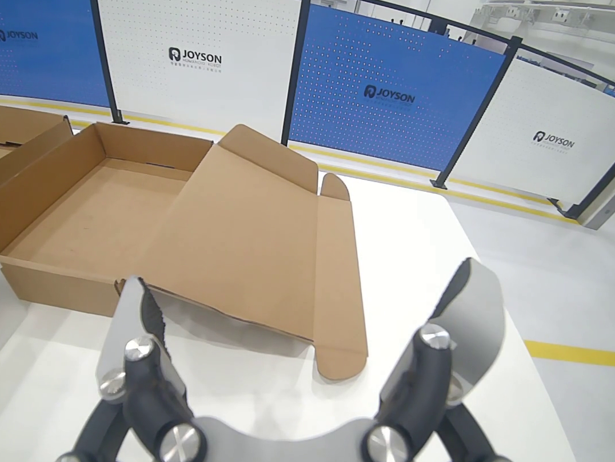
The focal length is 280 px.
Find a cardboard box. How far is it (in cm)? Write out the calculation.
Location: (229, 226)
Opposite edges: (9, 180), (358, 270)
Size in the image = sqrt((358 - 9)^2 + (270 - 180)^2) = 360 px
Real size ≈ 48.1 cm
Distance = focal length * real size / size in the image = 280 * 48.1 / 360 = 37.4 cm
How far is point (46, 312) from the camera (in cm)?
28.4
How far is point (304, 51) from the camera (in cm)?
189.7
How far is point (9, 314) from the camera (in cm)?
25.5
